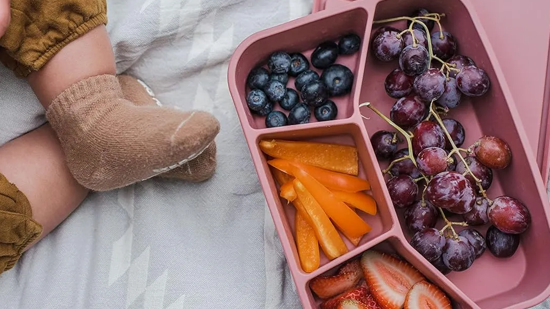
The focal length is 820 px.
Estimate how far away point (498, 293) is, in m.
0.503
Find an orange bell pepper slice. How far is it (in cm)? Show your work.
Location: (329, 203)
Edge pixels: (273, 159), (362, 236)
Size in the image = √((362 − 273)² + (236 − 159)²) = 118 px
Actual size ≈ 7.0 cm
Distance = focal length × actual size ÷ size in the image = 820 × 7.0 ÷ 118 = 48.6 cm
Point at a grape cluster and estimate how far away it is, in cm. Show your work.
Location: (439, 147)
Edge pixels: (404, 18), (472, 263)
Size in the image = √((472 − 404)² + (263 − 18)²) = 254 px
Actual size ≈ 15.4 cm
Distance = focal length × actual size ÷ size in the image = 820 × 15.4 ÷ 254 = 49.7 cm
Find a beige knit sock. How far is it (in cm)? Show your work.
Location: (124, 135)
Edge pixels: (50, 124), (207, 146)
Size in the image = √((207 − 50)² + (146 − 124)²) = 159 px
Actual size ≈ 9.1 cm
Distance = focal length × actual size ÷ size in the image = 820 × 9.1 ÷ 159 = 46.9 cm
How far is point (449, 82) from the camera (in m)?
0.492
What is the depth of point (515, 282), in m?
0.501
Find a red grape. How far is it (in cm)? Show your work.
Location: (448, 189)
Edge pixels: (426, 195), (471, 184)
Size in the image = √((471 − 426)² + (195 − 184)²) = 46 px
Actual size ≈ 2.7 cm
Distance = focal length × actual size ÷ size in the image = 820 × 2.7 ÷ 46 = 48.1 cm
